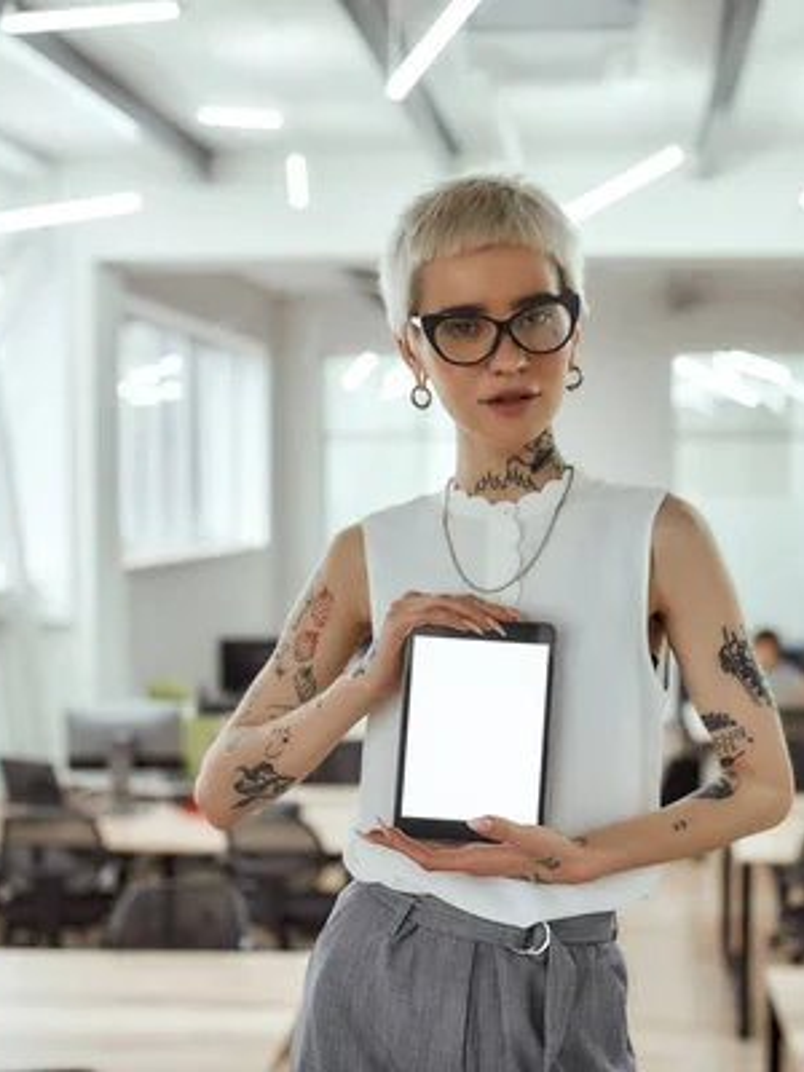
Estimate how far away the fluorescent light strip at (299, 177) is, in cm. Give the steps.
Edges: (295, 153), (299, 210)
True size ≈ 22.8 cm
Size in pixels = sqrt((299 - 295)^2 + (210 - 153)^2) = 57 px
Focal length ≈ 1470 px
Depth = focal length * true size / size in pixels = 1470 * 22.8 / 57 = 588.0 cm
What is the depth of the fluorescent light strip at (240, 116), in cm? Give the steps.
Edges: (196, 116), (283, 120)
True size ≈ 30.5 cm
Size in pixels = sqrt((283 - 196)^2 + (120 - 116)^2) = 87 px
Depth = focal length * true size / size in pixels = 1470 * 30.5 / 87 = 515.3 cm
